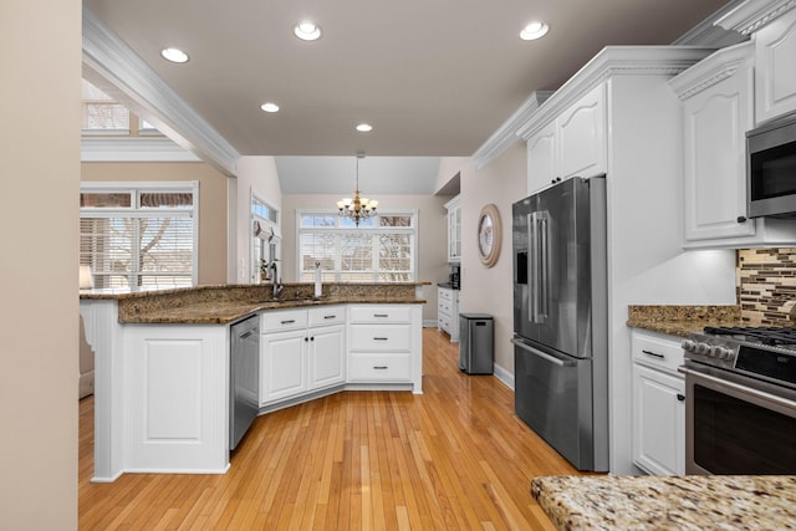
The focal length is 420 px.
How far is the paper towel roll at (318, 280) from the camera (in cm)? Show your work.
Edge pixels: (318, 261), (318, 299)
Actual span ≈ 37.1 cm
Span in pixels = 299 − 261 = 38 px
Distance = focal length × actual span / span in pixels = 420 × 37.1 / 38 = 410.1 cm
